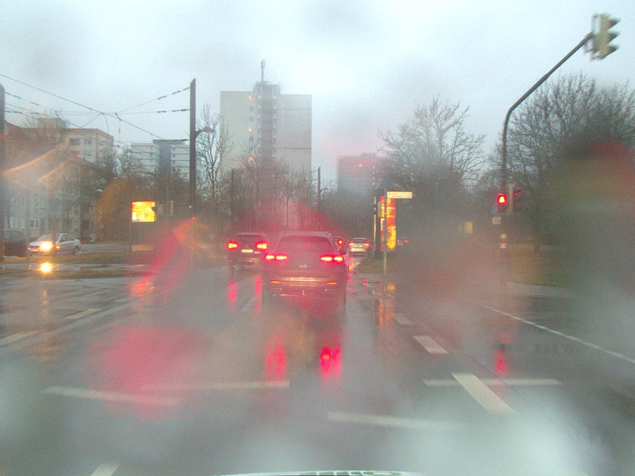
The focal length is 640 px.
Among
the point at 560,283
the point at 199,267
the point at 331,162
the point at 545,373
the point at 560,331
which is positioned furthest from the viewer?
the point at 199,267

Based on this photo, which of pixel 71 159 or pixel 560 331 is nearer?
pixel 560 331

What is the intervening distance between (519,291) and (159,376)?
15253mm

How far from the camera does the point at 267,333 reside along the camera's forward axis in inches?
504

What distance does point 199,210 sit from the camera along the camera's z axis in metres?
30.6

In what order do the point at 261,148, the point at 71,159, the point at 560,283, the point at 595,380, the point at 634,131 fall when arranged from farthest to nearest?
1. the point at 261,148
2. the point at 71,159
3. the point at 634,131
4. the point at 560,283
5. the point at 595,380

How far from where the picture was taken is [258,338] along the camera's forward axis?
42.1 ft

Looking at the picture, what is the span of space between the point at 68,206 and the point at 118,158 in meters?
25.1

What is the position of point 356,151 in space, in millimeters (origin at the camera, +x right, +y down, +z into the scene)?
(1596, -3349, 26111)

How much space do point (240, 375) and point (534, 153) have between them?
38135mm

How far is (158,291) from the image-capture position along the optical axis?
89.2ft

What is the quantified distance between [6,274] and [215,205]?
13.6 meters

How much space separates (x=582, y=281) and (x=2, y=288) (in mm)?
20065

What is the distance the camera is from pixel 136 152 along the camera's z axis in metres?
46.6

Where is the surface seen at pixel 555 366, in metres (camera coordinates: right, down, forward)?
(2.90, 1.49, 7.80)

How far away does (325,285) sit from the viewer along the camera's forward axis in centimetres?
1300

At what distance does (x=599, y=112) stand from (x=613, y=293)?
18.8 metres

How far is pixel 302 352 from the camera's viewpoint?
1289cm

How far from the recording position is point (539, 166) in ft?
148

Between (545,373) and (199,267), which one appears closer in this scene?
(545,373)

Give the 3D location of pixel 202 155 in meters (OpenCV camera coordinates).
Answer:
(-6.20, -4.24, 34.44)

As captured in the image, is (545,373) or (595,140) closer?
(545,373)

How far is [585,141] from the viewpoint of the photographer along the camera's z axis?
35449 mm
